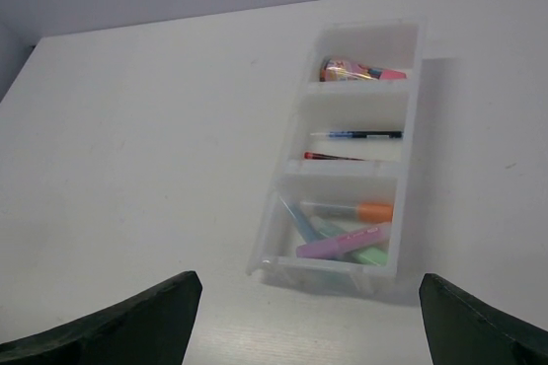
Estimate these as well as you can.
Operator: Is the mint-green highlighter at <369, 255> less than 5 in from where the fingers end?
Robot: no
